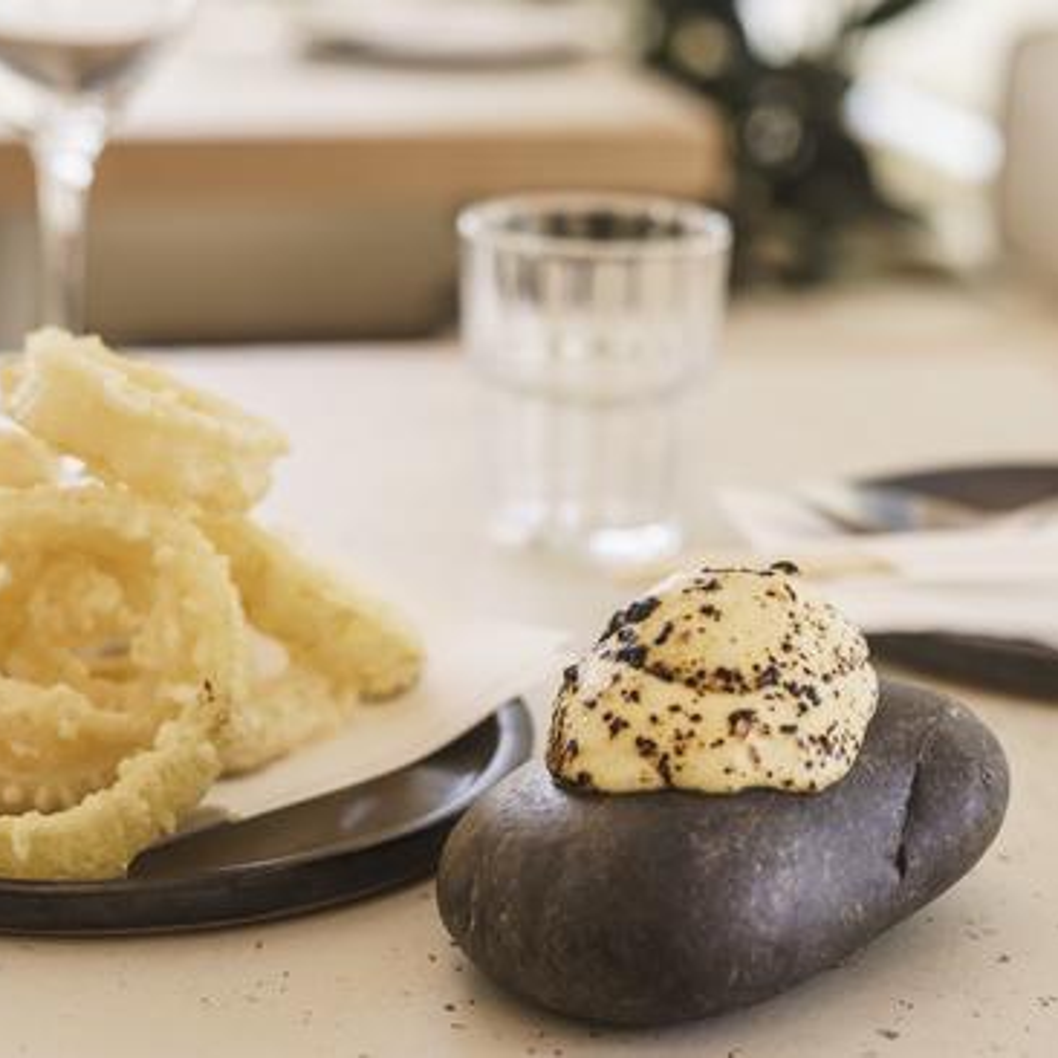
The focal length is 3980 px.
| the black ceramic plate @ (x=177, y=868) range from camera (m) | 0.81 |
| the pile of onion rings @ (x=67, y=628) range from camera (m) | 0.86 |
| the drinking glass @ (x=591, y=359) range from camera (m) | 1.11 |
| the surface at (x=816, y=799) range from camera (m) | 0.77 |
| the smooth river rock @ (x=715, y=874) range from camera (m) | 0.75 |
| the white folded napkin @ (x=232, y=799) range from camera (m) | 0.85 |
